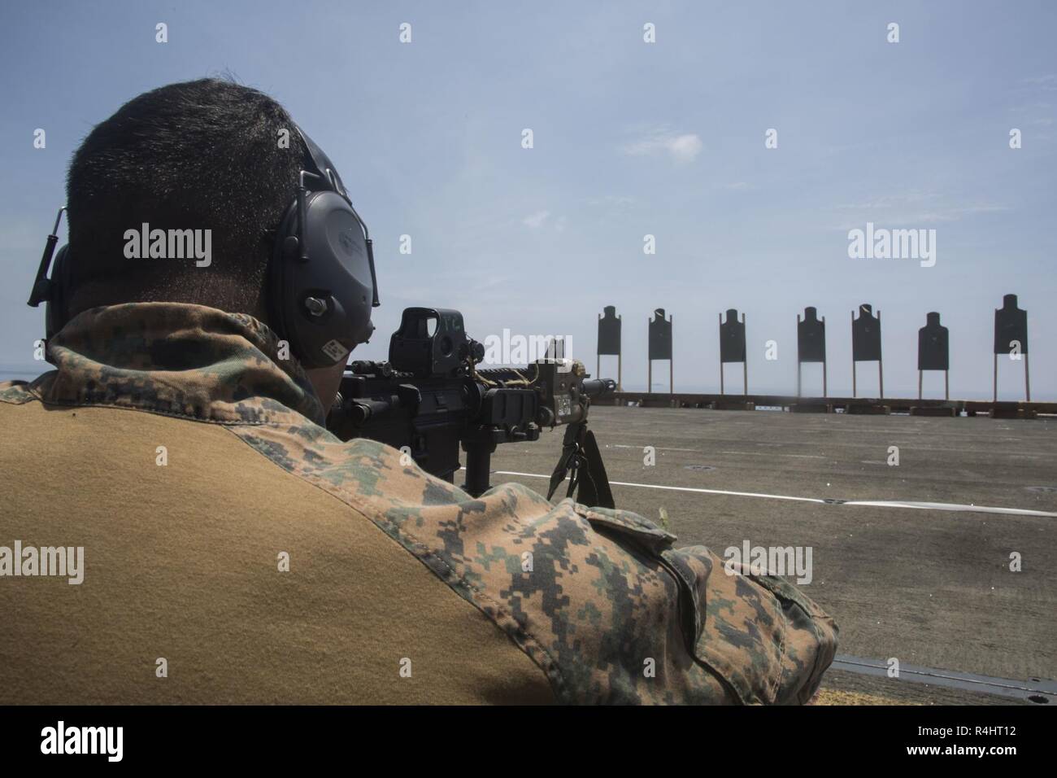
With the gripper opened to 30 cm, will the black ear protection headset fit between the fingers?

Yep

